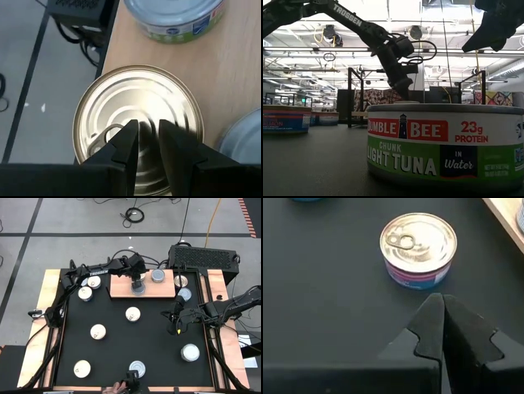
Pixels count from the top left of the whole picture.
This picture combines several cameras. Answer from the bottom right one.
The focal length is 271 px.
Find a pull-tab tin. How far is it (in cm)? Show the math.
Pixel: (419, 249)
Opposite edges: (381, 235), (451, 263)
Apparent span = sqrt((451 - 381)^2 + (263 - 235)^2) = 75 px
Real span: about 8.4 cm
Depth = focal length * real span / apparent span = 271 * 8.4 / 75 = 30.4 cm
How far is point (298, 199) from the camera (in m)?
0.39
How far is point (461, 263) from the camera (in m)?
0.34
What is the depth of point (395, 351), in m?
0.06
